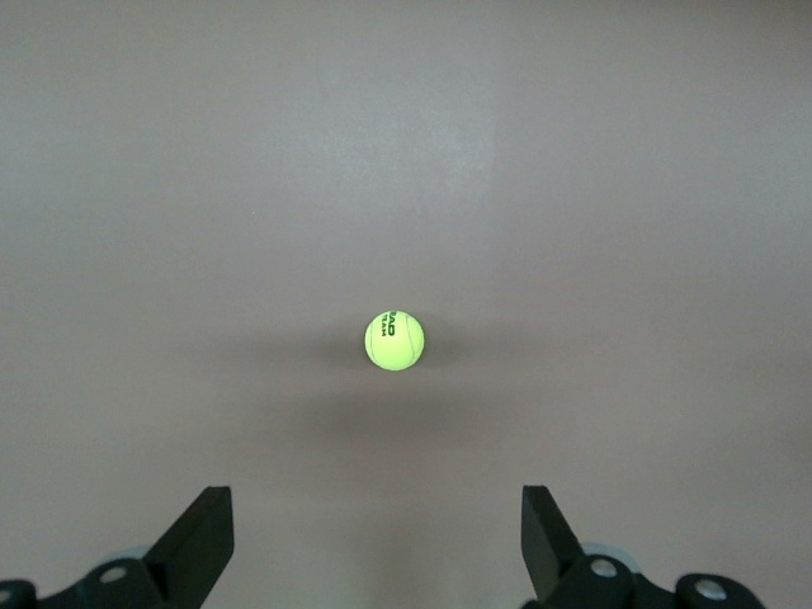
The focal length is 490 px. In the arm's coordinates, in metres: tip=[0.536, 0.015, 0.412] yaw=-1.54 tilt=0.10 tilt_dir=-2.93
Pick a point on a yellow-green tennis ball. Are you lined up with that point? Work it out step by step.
Yellow-green tennis ball: pixel (393, 339)
Where the gripper would land: (394, 296)
Gap right in the picture ≈ -0.001 m
Gap up in the picture ≈ -0.034 m
Picture right, in the arm's axes = (cos(yaw), sin(yaw)) = (cos(-1.54), sin(-1.54)) = (0.031, -1.000)
Picture up, in the arm's axes = (-sin(yaw), cos(yaw)) = (1.000, 0.031)
Move = gap right × picture right + gap up × picture up = -0.001 × (0.031, -1.000) + (-0.034) × (1.000, 0.031) = (-0.034, 0.000) m
New position = tip + move = (0.536, 0.015) + (-0.034, 0.000) = (0.502, 0.015) m
Length of the move = √((-0.034)² + 0.000²) = 0.034 m
Lined up (within 0.02 m)? 0.034 ≥ 0.02, so no
